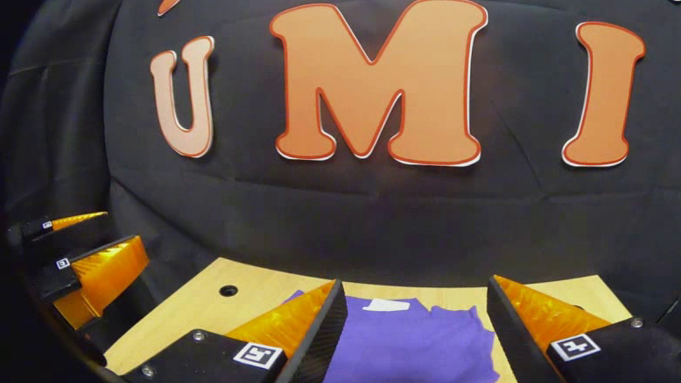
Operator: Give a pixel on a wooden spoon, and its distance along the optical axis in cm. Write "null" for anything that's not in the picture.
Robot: null
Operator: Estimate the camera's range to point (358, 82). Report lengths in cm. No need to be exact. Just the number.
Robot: 40
